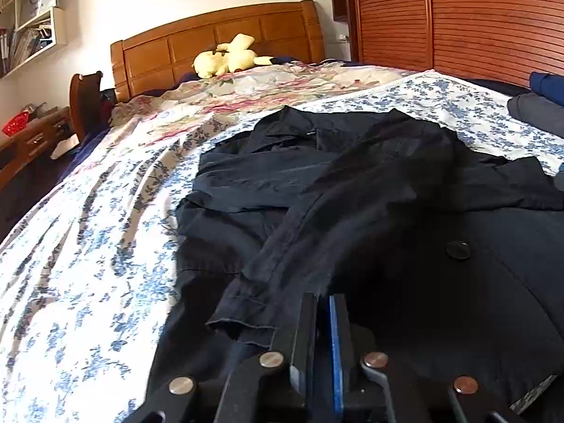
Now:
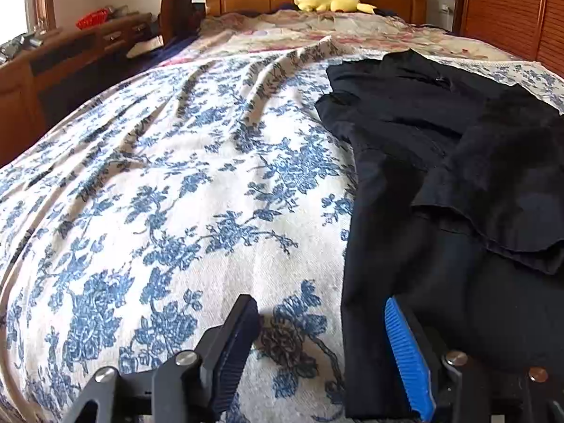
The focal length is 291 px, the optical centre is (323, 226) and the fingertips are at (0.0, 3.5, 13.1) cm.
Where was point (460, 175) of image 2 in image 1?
[252, 278]
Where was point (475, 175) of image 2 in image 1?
[269, 271]
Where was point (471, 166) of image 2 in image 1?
[270, 261]
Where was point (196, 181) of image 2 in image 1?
[83, 315]
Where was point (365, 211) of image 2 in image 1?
[163, 341]
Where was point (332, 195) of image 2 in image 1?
[157, 322]
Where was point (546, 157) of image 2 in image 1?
[367, 204]
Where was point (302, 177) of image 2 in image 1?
[145, 304]
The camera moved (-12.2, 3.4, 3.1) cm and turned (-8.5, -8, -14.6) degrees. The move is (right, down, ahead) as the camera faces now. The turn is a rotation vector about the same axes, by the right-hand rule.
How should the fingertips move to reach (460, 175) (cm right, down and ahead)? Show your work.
Same point in image 1: (252, 278)
Lens distortion: too large to triangulate
Estimated depth ~ 18.6 cm
Right of the camera ~ 9.6 cm
Down from the camera ~ -3.6 cm
Offset = (right, down, depth) - fingertips = (9.6, -3.6, 18.6) - (0.0, 3.5, 13.1) = (9.6, -7.1, 5.5) cm
Would closing now pinch that exact spot? no
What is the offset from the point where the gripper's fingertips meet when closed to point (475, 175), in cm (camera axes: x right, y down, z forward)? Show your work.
Same point in image 1: (269, 271)
Lens distortion: too large to triangulate
Estimated depth ~ 18.4 cm
Right of the camera ~ 10.7 cm
Down from the camera ~ -3.6 cm
Offset = (right, down, depth) - fingertips = (10.7, -3.6, 18.4) - (0.0, 3.5, 13.1) = (10.7, -7.1, 5.3) cm
Would closing now pinch that exact spot? no
